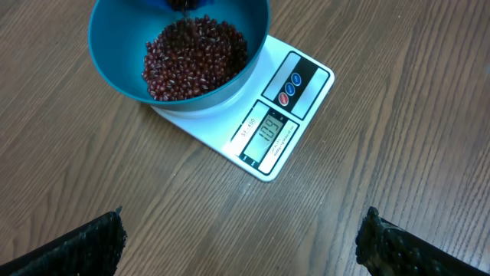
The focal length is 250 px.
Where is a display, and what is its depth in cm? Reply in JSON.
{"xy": [269, 129], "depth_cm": 27.6}
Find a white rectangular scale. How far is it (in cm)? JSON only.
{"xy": [250, 127], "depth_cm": 27.6}
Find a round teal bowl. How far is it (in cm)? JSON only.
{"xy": [128, 23], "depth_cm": 26.6}
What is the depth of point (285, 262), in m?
0.26
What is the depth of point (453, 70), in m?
0.29
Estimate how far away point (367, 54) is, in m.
0.31
